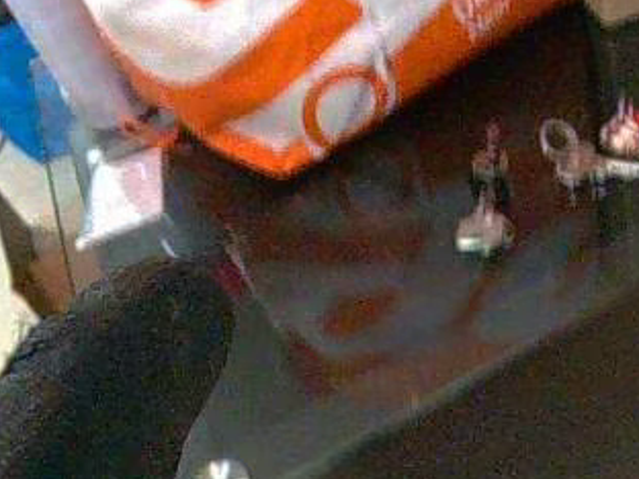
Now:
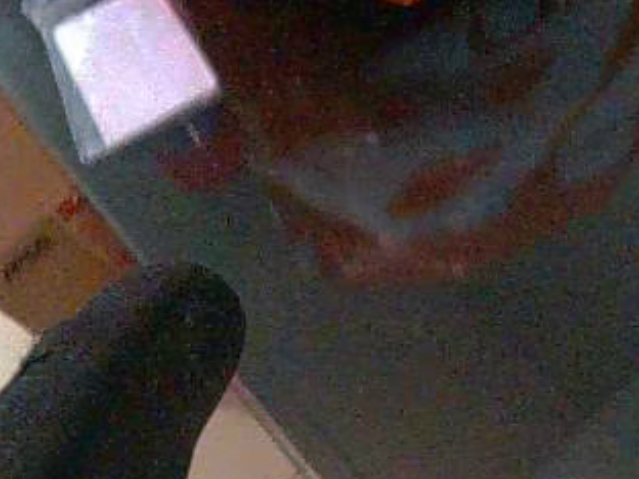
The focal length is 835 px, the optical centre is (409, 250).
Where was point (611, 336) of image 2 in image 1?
[303, 380]
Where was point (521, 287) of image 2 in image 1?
[269, 346]
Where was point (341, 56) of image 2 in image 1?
[237, 202]
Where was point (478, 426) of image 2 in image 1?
[212, 419]
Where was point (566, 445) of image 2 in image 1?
[252, 437]
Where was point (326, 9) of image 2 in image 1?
[242, 174]
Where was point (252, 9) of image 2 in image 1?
[203, 170]
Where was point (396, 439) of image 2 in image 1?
hidden
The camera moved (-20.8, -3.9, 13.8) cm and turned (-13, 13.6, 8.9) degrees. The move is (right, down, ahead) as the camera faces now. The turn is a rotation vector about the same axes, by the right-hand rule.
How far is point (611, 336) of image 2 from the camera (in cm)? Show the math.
Match in image 1: (303, 380)
Lens distortion: small
Corrected for the turn = (303, 380) rotated by (13, -13.6, -8.9) degrees = (102, 223)
Parallax in x = 102 - 611 = -509 px
Pixels from centre = 102 - 409 = -307 px
Depth = (focal length * move right - pixels from centre * move ahead) / parallax = (835 * (-20.8) - (-307) * 13.8) / (-509) = (-17368 - (-4236.6)) / (-509) = -13131.4 / (-509) = 25.8 cm
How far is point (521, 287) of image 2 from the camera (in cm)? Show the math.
Match in image 1: (269, 346)
Lens distortion: small
Corrected for the turn = (269, 346) rotated by (13, -13.6, -8.9) degrees = (56, 194)
Parallax in x = 56 - 521 = -465 px
Pixels from centre = 56 - 409 = -353 px
Depth = (focal length * move right - pixels from centre * move ahead) / parallax = (835 * (-20.8) - (-353) * 13.8) / (-465) = (-17368 - (-4871.4)) / (-465) = -12496.6 / (-465) = 26.9 cm
